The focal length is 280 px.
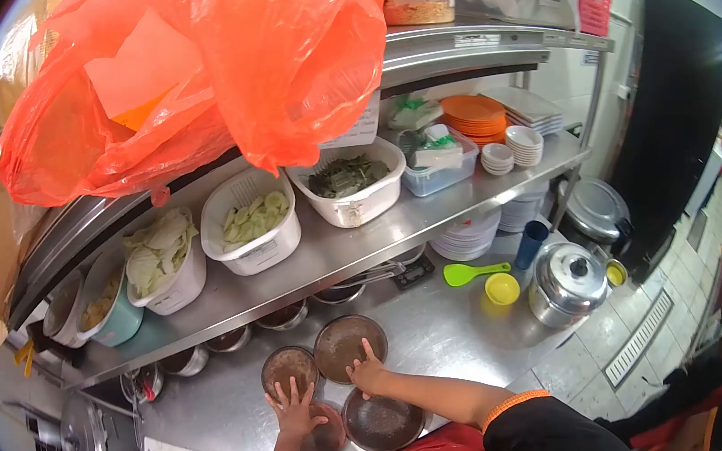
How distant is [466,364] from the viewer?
62.6 centimetres

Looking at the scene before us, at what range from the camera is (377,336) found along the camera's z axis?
2.329 ft

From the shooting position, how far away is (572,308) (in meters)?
0.525

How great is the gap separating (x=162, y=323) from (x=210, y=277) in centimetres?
15.8

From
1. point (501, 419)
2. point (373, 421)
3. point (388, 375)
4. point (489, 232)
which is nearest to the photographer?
point (501, 419)

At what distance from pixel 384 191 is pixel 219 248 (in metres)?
0.331

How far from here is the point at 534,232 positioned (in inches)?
26.66

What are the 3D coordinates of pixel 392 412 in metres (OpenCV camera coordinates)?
(0.074, 0.457, 0.570)

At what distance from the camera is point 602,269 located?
1.672 feet

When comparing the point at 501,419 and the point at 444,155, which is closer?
the point at 501,419

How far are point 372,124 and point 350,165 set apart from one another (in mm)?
267

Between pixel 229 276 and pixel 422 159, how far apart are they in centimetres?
45.4

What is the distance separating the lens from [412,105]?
557 millimetres

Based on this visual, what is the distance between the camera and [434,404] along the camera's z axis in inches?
15.79

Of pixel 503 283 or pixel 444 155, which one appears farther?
pixel 503 283

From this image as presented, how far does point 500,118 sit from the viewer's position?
586 millimetres

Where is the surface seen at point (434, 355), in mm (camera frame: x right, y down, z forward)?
(195, 347, 672)

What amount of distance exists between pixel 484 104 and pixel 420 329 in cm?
62.1

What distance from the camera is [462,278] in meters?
0.791

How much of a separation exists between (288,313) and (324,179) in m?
0.415

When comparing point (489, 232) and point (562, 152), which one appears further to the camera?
point (489, 232)

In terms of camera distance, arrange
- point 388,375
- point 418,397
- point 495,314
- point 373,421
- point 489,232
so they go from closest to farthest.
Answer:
point 418,397
point 388,375
point 373,421
point 495,314
point 489,232

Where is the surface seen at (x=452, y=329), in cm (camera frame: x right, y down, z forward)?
(25.3, 28.7, 70.9)
